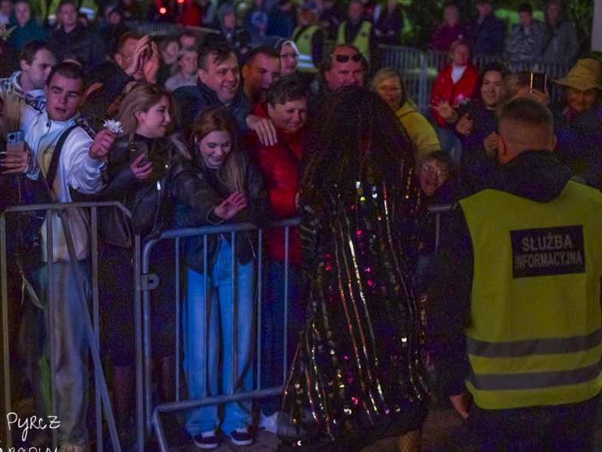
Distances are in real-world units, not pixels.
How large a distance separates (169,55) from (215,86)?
155 inches

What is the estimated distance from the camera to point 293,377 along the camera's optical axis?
429 centimetres

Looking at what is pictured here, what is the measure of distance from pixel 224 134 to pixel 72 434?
1707mm

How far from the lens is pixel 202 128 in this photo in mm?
4975

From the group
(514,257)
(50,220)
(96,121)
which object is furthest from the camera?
(96,121)

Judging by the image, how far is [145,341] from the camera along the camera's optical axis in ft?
15.9

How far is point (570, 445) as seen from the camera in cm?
346

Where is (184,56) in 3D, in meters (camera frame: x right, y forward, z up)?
(-0.97, 8.07, 1.41)

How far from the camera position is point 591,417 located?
3497 mm

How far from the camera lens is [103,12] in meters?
22.3

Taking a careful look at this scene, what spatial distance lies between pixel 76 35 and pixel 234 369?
31.0 ft

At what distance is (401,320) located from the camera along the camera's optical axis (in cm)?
414

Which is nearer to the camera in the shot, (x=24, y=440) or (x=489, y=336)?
(x=489, y=336)

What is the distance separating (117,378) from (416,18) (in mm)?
17981

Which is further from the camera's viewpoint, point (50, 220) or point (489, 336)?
point (50, 220)

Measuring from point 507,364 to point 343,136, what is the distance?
120cm

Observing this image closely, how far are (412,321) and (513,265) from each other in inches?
36.5

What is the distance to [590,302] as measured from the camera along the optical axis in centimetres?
347

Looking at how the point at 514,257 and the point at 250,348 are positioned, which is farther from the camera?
the point at 250,348

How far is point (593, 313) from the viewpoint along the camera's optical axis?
349cm

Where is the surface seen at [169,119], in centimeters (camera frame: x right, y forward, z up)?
(-68, 501, 55)

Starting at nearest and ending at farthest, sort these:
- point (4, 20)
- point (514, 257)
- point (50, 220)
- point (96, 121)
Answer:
point (514, 257)
point (50, 220)
point (96, 121)
point (4, 20)

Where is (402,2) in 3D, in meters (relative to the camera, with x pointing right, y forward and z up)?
(2.35, 22.57, 5.18)
